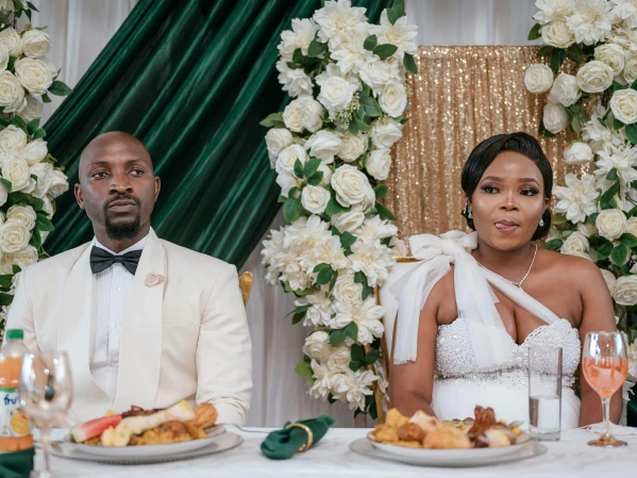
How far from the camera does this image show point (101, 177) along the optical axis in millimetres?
3094

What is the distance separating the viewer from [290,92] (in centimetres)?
362

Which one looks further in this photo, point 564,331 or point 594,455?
point 564,331

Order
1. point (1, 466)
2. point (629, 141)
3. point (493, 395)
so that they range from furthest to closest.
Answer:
point (629, 141)
point (493, 395)
point (1, 466)

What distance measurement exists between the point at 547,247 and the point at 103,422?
7.85 ft

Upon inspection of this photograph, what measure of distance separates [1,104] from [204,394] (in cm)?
148

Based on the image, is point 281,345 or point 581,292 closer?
point 581,292

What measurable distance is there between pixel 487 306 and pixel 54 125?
1.99 meters

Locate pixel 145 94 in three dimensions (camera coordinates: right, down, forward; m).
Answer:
(-0.75, -0.63, 3.86)

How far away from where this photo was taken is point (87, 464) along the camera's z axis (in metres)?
1.74

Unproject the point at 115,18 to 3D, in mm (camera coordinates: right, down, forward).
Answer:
(-924, -1002, 4061)

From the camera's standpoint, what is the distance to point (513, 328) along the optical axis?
321cm

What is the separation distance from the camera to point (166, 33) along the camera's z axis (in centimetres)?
387

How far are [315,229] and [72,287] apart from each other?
958mm

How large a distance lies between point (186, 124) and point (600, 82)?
1738 mm

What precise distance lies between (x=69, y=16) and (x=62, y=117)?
1.77 feet

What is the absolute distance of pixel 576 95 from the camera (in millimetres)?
3691

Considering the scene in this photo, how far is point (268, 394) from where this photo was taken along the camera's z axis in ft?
13.1

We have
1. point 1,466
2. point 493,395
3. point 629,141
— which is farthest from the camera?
point 629,141

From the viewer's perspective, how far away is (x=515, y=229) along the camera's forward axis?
10.5ft

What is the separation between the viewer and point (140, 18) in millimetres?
3832

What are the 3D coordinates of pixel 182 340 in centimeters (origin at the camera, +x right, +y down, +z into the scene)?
(-45, 34, 297)
